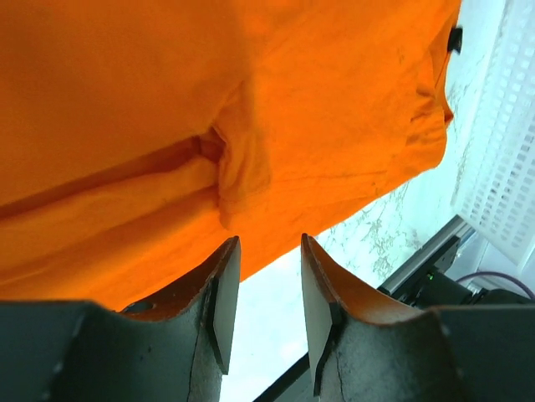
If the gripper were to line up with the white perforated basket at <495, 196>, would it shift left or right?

Right.

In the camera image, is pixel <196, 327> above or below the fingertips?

Below.

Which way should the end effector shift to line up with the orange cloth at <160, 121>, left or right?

Left.

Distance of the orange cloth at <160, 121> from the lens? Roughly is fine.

13 cm.

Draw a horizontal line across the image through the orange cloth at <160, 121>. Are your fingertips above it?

No.

